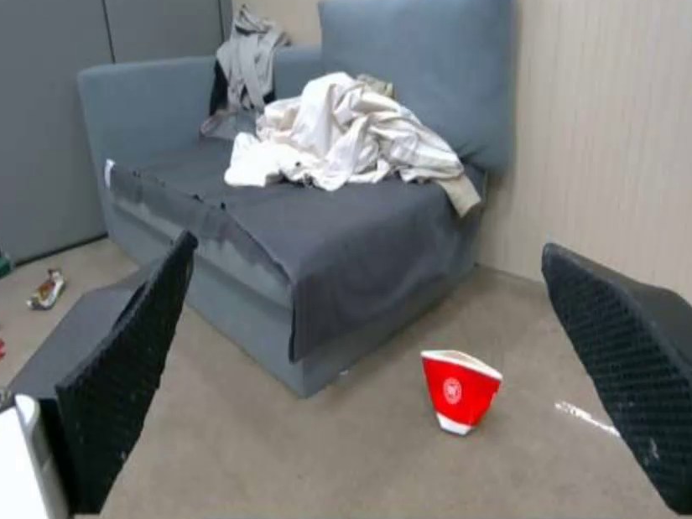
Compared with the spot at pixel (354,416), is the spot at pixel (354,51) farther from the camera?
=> Yep
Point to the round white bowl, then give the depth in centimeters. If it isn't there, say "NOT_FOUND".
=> NOT_FOUND
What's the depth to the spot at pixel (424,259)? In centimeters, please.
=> Estimated at 100.0 cm.
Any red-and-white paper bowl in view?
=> Yep
